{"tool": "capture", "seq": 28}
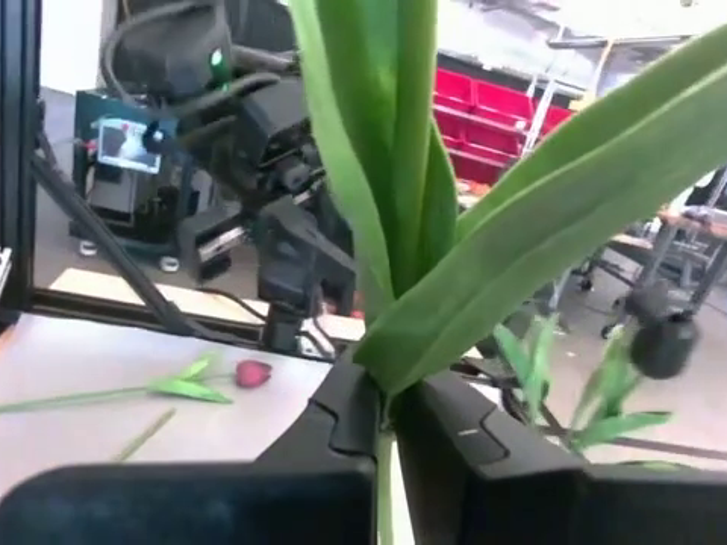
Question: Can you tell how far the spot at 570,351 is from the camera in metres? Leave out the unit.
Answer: 3.24

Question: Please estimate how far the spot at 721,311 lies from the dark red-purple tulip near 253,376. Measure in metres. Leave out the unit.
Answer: 5.91

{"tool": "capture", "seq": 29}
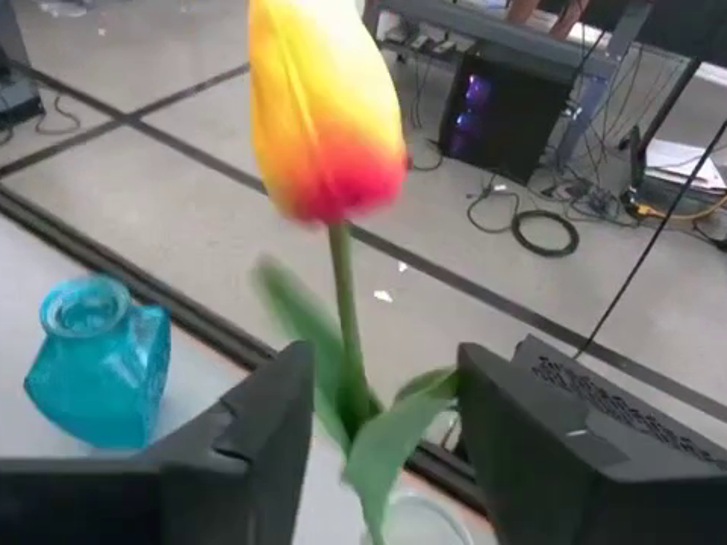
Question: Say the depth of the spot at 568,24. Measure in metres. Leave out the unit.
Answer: 2.17

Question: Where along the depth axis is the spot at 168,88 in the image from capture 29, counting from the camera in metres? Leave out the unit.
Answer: 2.43

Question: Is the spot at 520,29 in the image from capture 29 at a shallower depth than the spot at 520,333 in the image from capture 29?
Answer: Nope.

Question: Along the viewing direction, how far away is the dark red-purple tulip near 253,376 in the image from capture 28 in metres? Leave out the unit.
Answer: 0.63

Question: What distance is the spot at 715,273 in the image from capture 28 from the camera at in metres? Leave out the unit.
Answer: 3.72

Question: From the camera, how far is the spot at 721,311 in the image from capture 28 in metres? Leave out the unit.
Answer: 5.13

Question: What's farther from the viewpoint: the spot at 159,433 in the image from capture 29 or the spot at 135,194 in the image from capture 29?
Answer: spot at 135,194 in the image from capture 29

